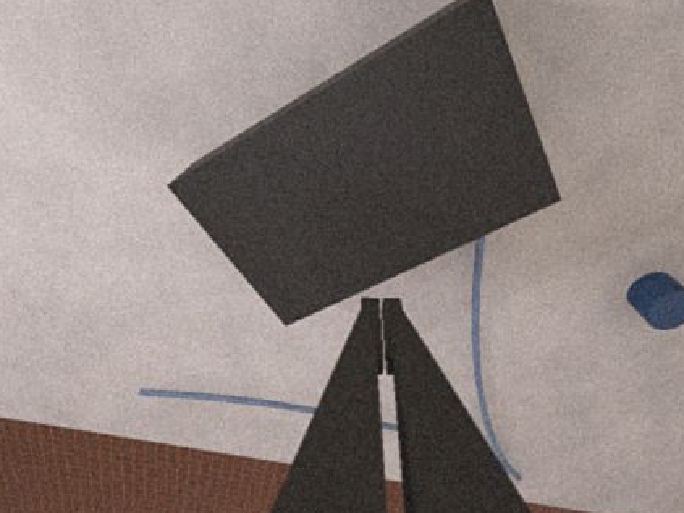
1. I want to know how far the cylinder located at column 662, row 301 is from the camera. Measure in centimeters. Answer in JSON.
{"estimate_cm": 29.5}
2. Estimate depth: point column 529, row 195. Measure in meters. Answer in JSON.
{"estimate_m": 0.231}
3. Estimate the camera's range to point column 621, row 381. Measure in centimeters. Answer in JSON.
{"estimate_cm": 37.7}
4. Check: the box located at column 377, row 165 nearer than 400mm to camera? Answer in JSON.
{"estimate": true}
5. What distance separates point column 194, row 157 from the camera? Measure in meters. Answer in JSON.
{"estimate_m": 0.277}
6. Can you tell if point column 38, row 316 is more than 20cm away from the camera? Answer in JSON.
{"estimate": true}
